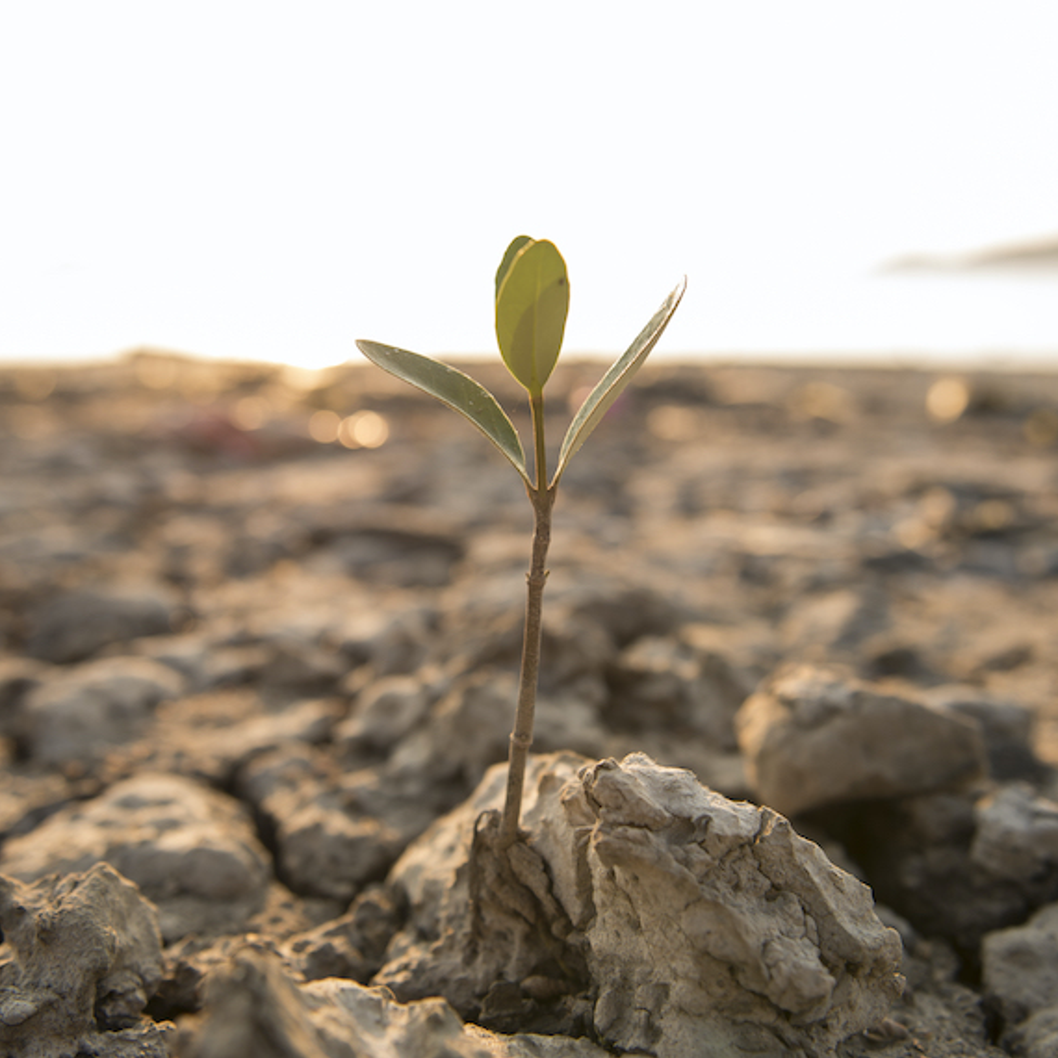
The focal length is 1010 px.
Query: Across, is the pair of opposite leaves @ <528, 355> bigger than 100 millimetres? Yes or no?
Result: no
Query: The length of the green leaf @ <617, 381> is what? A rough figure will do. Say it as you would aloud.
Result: sixty-two millimetres
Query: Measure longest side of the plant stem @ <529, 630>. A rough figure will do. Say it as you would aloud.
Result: one hundred twenty-six millimetres
